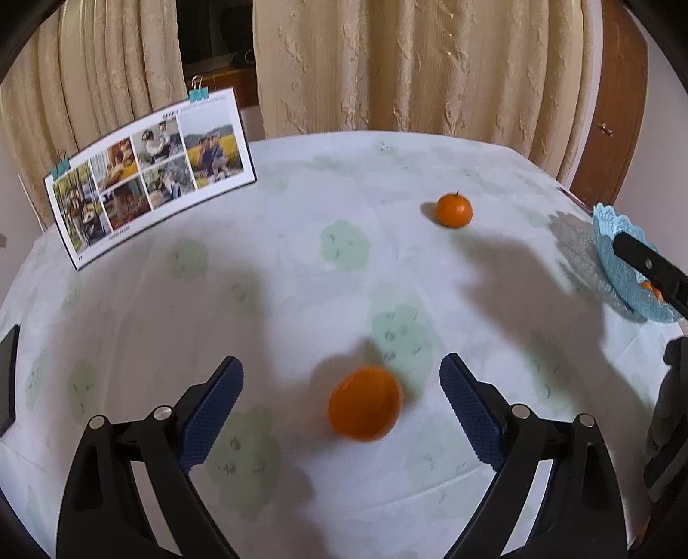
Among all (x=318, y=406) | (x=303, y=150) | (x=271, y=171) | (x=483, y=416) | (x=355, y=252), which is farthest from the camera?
(x=303, y=150)

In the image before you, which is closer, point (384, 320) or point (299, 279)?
point (384, 320)

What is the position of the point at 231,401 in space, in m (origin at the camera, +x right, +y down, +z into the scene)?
(-0.045, 0.049, 0.095)

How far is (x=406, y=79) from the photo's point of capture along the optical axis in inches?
18.33

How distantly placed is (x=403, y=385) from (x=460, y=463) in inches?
2.45

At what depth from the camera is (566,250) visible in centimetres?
23.7

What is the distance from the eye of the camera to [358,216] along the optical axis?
0.870 ft

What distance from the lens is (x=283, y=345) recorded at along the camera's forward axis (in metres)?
0.167

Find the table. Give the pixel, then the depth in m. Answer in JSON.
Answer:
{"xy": [301, 267], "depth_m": 0.217}

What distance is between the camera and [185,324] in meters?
0.176

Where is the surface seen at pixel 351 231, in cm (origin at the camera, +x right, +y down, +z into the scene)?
(1.0, -5.0, 24.9)

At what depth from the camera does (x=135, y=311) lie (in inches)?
7.15

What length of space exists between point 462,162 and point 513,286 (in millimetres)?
285

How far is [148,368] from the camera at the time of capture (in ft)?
0.485

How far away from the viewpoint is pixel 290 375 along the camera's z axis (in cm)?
15.3

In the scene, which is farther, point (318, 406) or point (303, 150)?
point (303, 150)

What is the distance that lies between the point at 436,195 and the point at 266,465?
322 millimetres

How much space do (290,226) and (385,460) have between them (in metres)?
0.217
